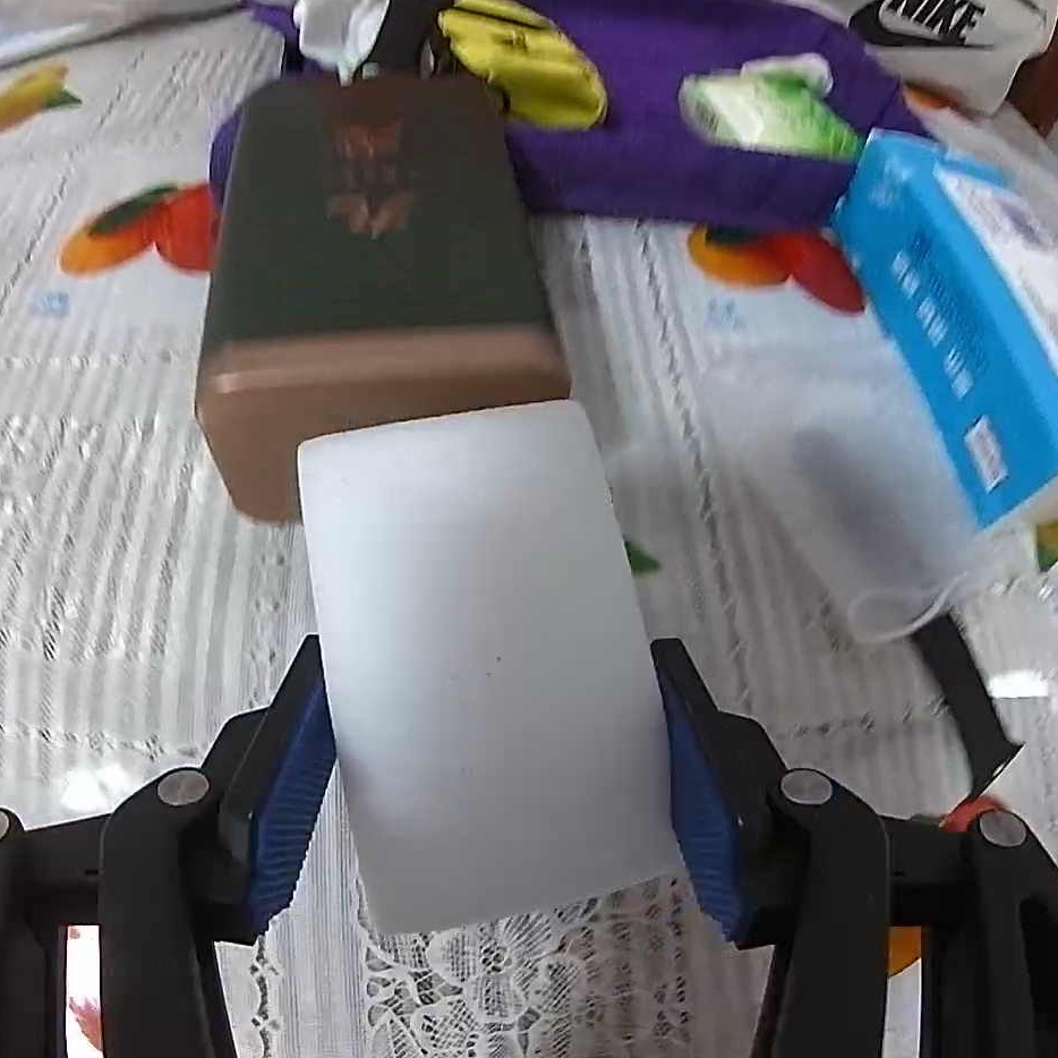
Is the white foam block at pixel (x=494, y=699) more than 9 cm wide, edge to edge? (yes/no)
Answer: No
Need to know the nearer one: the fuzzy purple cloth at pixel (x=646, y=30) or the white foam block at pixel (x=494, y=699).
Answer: white foam block
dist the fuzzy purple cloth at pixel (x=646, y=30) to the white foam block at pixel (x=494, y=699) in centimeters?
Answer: 41.2
